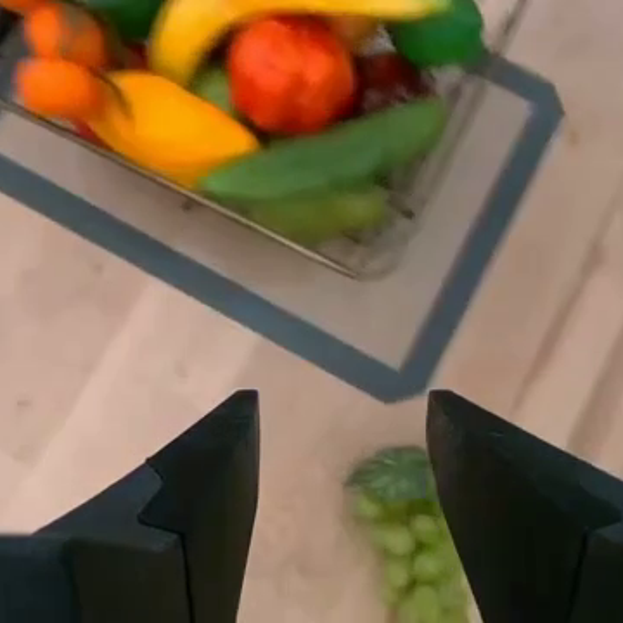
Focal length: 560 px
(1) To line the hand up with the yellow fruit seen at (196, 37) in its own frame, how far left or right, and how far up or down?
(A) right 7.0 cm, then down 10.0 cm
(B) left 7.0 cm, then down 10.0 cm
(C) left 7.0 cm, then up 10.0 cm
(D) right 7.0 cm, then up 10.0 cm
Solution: (C) left 7.0 cm, then up 10.0 cm
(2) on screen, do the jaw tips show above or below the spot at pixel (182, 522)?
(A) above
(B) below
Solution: (A) above
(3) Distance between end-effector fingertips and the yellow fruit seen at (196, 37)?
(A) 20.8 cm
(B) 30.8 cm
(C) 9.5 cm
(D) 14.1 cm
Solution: (B) 30.8 cm
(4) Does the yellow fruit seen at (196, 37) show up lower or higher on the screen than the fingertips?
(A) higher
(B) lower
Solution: (A) higher
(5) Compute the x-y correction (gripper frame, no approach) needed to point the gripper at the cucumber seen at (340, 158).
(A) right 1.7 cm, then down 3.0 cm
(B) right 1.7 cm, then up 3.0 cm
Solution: (B) right 1.7 cm, then up 3.0 cm
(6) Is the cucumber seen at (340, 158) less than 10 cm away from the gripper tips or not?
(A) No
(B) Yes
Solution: (A) No
